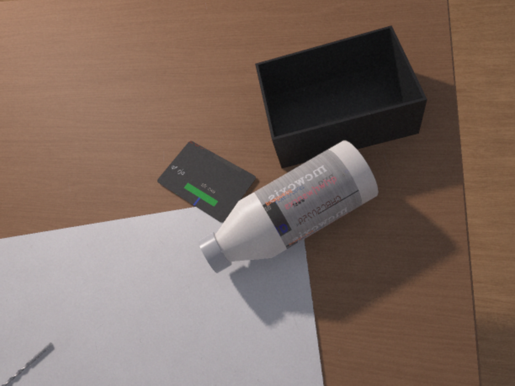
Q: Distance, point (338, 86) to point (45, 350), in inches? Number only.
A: 14.0
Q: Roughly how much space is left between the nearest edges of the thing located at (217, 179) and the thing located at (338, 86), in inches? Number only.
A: 1.0
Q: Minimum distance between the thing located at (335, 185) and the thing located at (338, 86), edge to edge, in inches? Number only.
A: 0.4
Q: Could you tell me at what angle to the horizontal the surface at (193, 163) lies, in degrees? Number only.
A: 0
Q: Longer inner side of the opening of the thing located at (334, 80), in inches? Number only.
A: 4.9
